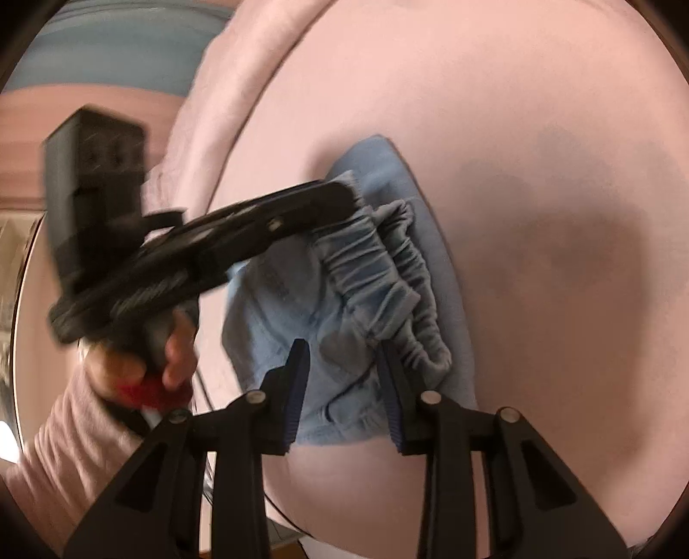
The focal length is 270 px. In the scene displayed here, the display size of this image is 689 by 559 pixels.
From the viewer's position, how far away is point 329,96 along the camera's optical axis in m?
0.262

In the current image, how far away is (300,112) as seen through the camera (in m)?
0.299

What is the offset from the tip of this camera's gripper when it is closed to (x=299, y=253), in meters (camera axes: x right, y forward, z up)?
(-0.032, 0.035, 0.054)

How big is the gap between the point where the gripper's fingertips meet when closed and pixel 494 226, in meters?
0.112

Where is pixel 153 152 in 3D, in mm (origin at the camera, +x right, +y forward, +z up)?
(-1068, 1019, 699)

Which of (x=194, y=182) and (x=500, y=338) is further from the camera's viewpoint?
(x=194, y=182)

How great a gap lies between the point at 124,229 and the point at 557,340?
267 millimetres

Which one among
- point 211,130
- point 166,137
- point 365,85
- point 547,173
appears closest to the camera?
point 547,173

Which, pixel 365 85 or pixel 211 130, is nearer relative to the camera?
pixel 365 85

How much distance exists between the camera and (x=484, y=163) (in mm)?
144

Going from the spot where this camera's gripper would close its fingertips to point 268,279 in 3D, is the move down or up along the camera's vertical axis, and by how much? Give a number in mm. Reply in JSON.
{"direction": "up", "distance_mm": 37}

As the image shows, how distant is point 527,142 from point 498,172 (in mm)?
30

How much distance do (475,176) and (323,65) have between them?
285 millimetres

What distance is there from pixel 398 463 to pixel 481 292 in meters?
0.154

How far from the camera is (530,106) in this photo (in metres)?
0.114

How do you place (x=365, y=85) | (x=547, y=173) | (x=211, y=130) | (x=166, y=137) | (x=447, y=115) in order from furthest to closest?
(x=166, y=137) > (x=211, y=130) > (x=365, y=85) > (x=447, y=115) > (x=547, y=173)

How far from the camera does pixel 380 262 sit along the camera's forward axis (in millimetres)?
156

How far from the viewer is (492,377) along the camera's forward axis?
0.138 m

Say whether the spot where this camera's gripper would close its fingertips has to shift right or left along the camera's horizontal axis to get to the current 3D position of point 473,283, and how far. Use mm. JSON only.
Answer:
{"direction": "right", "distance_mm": 76}

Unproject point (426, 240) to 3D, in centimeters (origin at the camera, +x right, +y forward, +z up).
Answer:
(5.1, 16.8, 2.6)

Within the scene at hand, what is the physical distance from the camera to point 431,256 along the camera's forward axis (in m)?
0.165

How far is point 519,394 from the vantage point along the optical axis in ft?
0.404

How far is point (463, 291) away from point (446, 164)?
0.293ft

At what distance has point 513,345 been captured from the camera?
0.131 metres

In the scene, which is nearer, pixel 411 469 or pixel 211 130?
pixel 411 469

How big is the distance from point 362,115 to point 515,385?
26.2 cm

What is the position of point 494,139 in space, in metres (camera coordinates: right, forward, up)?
(0.096, 0.137, 0.093)
